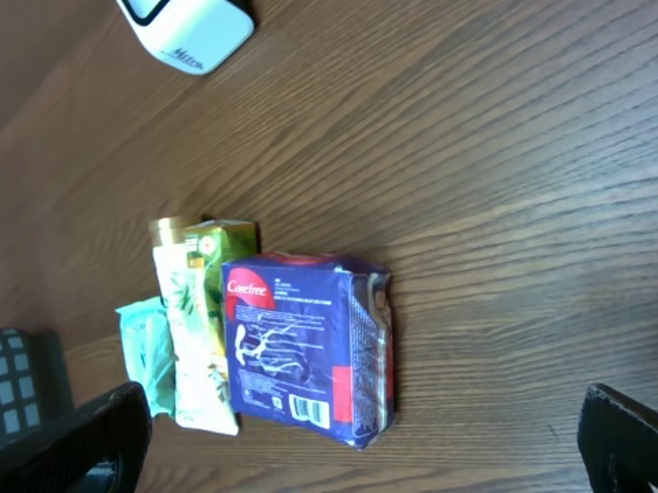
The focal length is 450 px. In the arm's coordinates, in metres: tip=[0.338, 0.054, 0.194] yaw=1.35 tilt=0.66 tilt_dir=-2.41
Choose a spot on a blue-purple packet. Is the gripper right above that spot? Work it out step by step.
Blue-purple packet: pixel (309, 354)
Where the gripper would land: (542, 285)
Error right in the picture ≈ -0.133 m
Error up in the picture ≈ -0.050 m
Picture right, in the arm's axes = (cos(yaw), sin(yaw)) = (cos(1.35), sin(1.35)) = (0.219, 0.976)
Picture up, in the arm's axes = (-sin(yaw), cos(yaw)) = (-0.976, 0.219)
Move = error right × picture right + error up × picture up = -0.133 × (0.219, 0.976) + (-0.050) × (-0.976, 0.219) = (0.020, -0.141) m
Goal = tip + move = (0.338, 0.054) + (0.020, -0.141) = (0.358, -0.087) m
Length of the move = √(0.020² + (-0.141)²) = 0.142 m
Lined up (within 0.02 m)? 0.142 ≥ 0.02, so no
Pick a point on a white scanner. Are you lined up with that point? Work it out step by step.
White scanner: pixel (191, 32)
Where the gripper would land: (542, 285)
Error right in the picture ≈ -0.274 m
Error up in the picture ≈ 0.192 m
Picture right, in the arm's axes = (cos(yaw), sin(yaw)) = (cos(1.35), sin(1.35)) = (0.219, 0.976)
Picture up, in the arm's axes = (-sin(yaw), cos(yaw)) = (-0.976, 0.219)
Move = error right × picture right + error up × picture up = -0.274 × (0.219, 0.976) + 0.192 × (-0.976, 0.219) = (-0.247, -0.225) m
Goal = tip + move = (0.338, 0.054) + (-0.247, -0.225) = (0.091, -0.171) m
Length of the move = √((-0.247)² + (-0.225)²) = 0.334 m
Lined up (within 0.02 m)? 0.334 ≥ 0.02, so no
